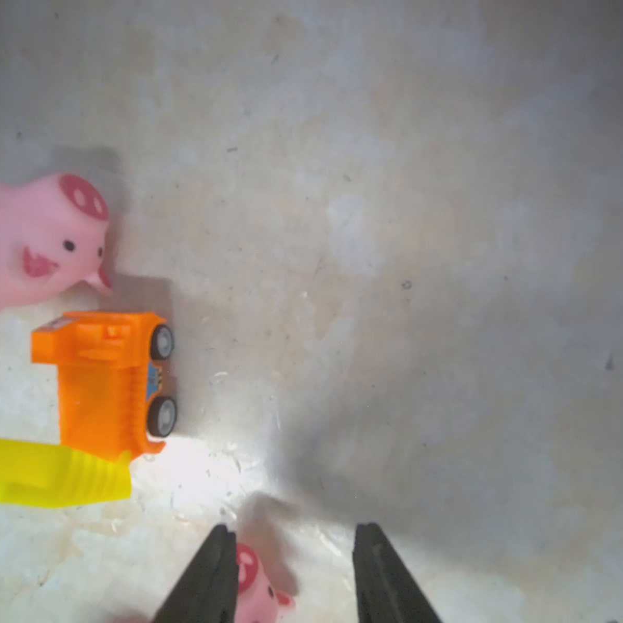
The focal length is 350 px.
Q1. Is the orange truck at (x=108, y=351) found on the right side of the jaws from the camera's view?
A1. no

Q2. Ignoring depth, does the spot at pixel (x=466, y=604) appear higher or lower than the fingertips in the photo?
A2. The spot at pixel (x=466, y=604) is lower in the photo.

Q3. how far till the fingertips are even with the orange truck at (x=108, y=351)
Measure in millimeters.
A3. I'd say 17 mm.

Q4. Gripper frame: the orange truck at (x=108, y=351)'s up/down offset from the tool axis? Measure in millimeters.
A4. 41 mm up relative to the gripper axis.

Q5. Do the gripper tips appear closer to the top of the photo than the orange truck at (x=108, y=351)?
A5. No.

